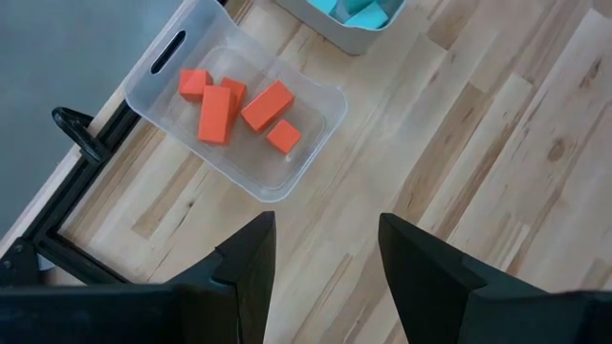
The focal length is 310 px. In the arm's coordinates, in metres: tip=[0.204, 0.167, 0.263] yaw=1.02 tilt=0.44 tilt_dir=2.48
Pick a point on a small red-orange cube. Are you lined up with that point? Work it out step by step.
Small red-orange cube: at (283, 137)
Going straight down, the gripper lands at: (306, 210)
Gap right in the picture ~ -0.028 m
Gap up in the picture ~ 0.085 m
Picture right, in the arm's axes = (cos(yaw), sin(yaw)) = (cos(1.02), sin(1.02)) = (0.523, 0.852)
Picture up, in the arm's axes = (-sin(yaw), cos(yaw)) = (-0.852, 0.523)
Move = gap right * picture right + gap up * picture up = -0.028 * (0.523, 0.852) + 0.085 * (-0.852, 0.523) = (-0.087, 0.021) m
New position = tip + move = (0.204, 0.167) + (-0.087, 0.021) = (0.117, 0.188) m
Distance to move = sqrt((-0.087)**2 + 0.021**2) = 0.089 m
Lined up (within 0.02 m)? 0.089 >= 0.02, so no
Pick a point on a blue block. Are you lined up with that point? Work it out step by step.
Blue block: at (370, 18)
Going straight down, the gripper lands at: (306, 210)
Gap right in the picture ~ 0.078 m
Gap up in the picture ~ 0.233 m
Picture right, in the arm's axes = (cos(yaw), sin(yaw)) = (cos(1.02), sin(1.02)) = (0.523, 0.852)
Picture up, in the arm's axes = (-sin(yaw), cos(yaw)) = (-0.852, 0.523)
Move = gap right * picture right + gap up * picture up = 0.078 * (0.523, 0.852) + 0.233 * (-0.852, 0.523) = (-0.158, 0.188) m
New position = tip + move = (0.204, 0.167) + (-0.158, 0.188) = (0.046, 0.355) m
Distance to move = sqrt((-0.158)**2 + 0.188**2) = 0.246 m
Lined up (within 0.02 m)? 0.246 >= 0.02, so no
